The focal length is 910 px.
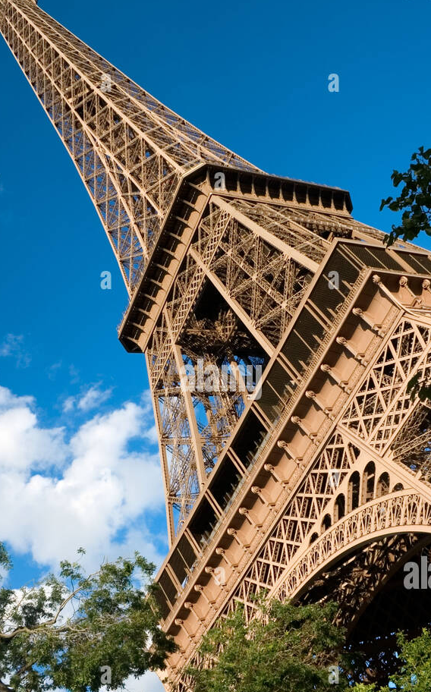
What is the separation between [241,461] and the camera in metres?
31.9

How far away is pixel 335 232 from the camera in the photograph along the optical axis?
36.3 metres

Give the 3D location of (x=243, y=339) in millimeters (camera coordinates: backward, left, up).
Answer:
(-42073, -1311, 286)

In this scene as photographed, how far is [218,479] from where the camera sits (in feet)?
104

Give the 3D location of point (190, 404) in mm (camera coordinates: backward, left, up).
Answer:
(-36622, 1022, -2338)

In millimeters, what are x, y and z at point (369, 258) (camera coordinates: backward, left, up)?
(-24709, -4149, 2342)

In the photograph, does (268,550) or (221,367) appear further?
(221,367)

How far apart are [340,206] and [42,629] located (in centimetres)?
2881

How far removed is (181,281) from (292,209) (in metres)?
5.79

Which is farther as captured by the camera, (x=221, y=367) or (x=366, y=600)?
(x=221, y=367)

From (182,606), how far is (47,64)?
40578 mm

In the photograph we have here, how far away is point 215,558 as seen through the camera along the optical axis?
95.6 ft

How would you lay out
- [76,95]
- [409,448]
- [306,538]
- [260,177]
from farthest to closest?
[76,95] > [260,177] > [306,538] > [409,448]

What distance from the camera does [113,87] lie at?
53.3 meters

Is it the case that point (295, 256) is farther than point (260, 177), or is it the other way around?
point (260, 177)

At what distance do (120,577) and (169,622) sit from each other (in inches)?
528

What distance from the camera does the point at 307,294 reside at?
26.0 m

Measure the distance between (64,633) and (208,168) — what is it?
25.9 metres

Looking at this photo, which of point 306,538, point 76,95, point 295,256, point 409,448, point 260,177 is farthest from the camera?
point 76,95

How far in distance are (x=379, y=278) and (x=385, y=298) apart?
20.9 inches

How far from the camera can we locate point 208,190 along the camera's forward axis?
130 feet

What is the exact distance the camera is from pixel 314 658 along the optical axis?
2029cm

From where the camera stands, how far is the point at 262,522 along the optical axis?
27.4 metres
